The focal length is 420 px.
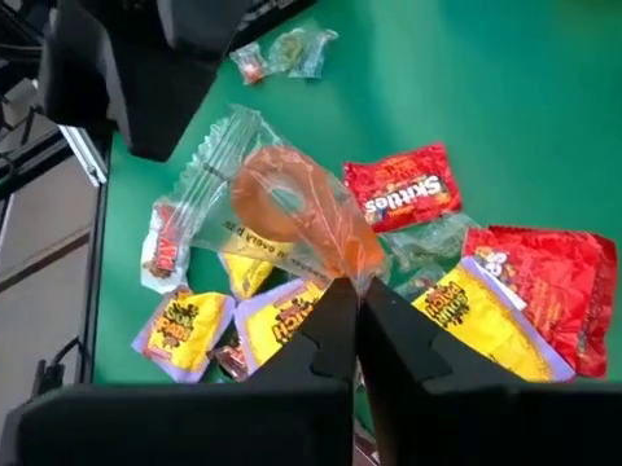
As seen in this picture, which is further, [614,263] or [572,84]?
[572,84]

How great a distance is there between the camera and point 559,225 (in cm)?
26.4

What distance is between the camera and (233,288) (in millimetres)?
335

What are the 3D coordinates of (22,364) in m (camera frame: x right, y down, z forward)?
(-1.142, 0.521, 1.661)

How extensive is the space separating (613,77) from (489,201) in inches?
5.22

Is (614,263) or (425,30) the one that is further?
(425,30)

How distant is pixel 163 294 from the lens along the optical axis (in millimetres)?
354

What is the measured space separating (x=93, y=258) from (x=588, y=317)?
1.472ft

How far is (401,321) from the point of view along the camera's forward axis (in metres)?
0.079

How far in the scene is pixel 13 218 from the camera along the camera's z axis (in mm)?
2317

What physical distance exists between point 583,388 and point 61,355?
433 millimetres

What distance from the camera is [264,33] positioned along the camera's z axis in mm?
551

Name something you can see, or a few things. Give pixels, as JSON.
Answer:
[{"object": "clear-wrapped orange ring candy", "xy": [287, 212]}]

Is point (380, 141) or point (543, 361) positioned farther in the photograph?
point (380, 141)

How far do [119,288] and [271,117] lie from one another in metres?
0.233

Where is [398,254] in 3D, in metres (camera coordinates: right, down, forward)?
(0.059, 0.014, 0.285)

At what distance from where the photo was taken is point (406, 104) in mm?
378

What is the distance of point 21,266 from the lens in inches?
80.10
